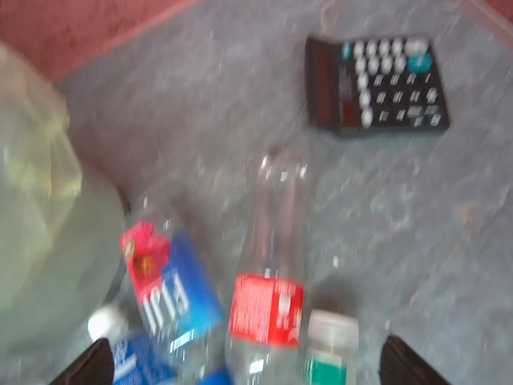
On the wrist cam picture, the green-banded bottle at pixel <325, 367> is away from where the fingers aim, vertically, by 13.3 centimetres down.
The red-labelled bottle at pixel <267, 309> lies roughly 15.4 centimetres from the fingertips.
For the fingers to line up with the green-banded bottle at pixel <325, 367>, the hand should shift 6.2 centimetres right.
The fingertips would come level with the green-banded bottle at pixel <325, 367> after a forward move of 8.7 centimetres.
